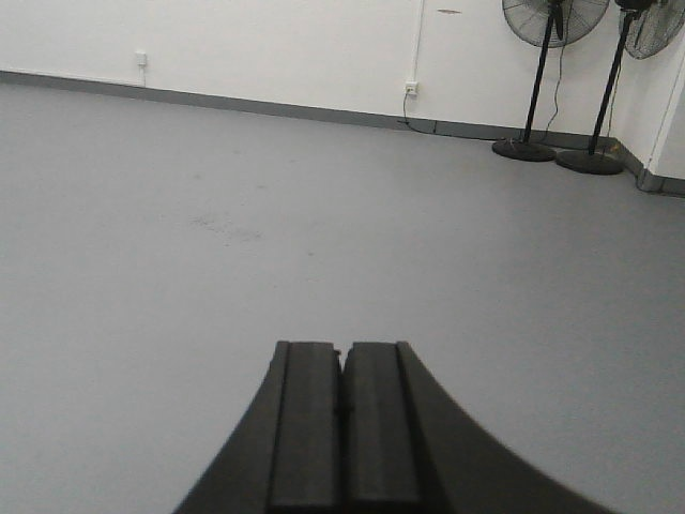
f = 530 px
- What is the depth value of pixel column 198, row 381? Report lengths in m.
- About 1.39 metres
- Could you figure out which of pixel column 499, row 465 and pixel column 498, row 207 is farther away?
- Pixel column 498, row 207
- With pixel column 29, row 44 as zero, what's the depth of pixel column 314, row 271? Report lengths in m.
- About -2.13 metres
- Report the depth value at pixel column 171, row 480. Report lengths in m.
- About 1.12 metres
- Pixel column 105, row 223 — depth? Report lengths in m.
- About 2.19 metres
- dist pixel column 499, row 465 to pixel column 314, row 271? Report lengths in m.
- About 1.85 metres
